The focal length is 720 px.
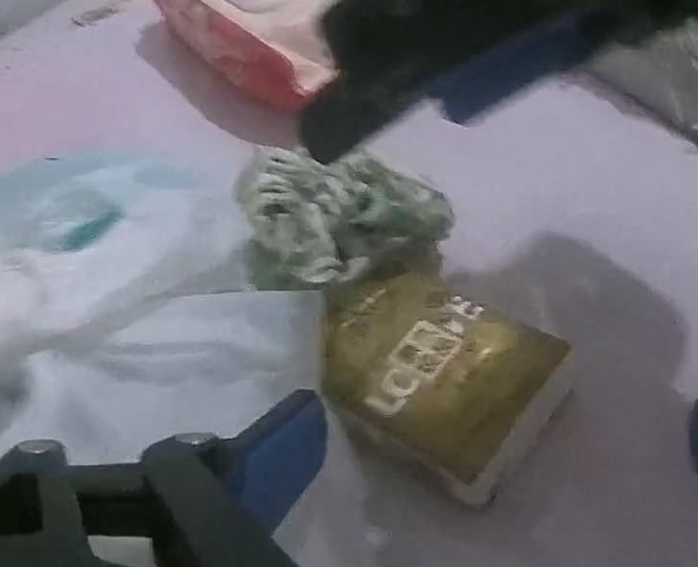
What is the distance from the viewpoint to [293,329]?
0.204m

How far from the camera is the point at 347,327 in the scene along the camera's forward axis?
0.731ft

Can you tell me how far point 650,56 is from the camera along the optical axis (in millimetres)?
275

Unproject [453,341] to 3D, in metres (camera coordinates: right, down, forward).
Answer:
(0.030, 0.017, 0.212)

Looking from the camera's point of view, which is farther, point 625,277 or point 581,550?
point 625,277

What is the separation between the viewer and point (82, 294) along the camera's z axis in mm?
165

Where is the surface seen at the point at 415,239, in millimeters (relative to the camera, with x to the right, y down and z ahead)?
(22, -14, 237)

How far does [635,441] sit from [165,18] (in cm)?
41.3

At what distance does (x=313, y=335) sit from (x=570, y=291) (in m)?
0.092

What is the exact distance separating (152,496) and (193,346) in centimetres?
7.9

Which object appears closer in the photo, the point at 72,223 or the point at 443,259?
the point at 72,223

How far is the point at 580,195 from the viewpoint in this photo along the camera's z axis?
26.9cm

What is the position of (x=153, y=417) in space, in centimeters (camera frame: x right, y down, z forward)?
(-4.3, 2.9, 15.1)

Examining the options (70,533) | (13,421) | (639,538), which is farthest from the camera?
(639,538)

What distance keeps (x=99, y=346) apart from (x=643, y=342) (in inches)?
6.38

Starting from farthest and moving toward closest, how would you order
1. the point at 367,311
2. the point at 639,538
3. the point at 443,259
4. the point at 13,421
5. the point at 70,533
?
the point at 443,259, the point at 367,311, the point at 639,538, the point at 13,421, the point at 70,533

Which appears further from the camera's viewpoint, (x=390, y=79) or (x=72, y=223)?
(x=72, y=223)

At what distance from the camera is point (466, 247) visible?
0.268m

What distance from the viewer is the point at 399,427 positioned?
197 mm

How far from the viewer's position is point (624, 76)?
291 millimetres

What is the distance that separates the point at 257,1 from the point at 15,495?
0.304 m

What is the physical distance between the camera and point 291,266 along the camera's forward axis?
22.1 cm

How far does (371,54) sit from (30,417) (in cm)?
10.7
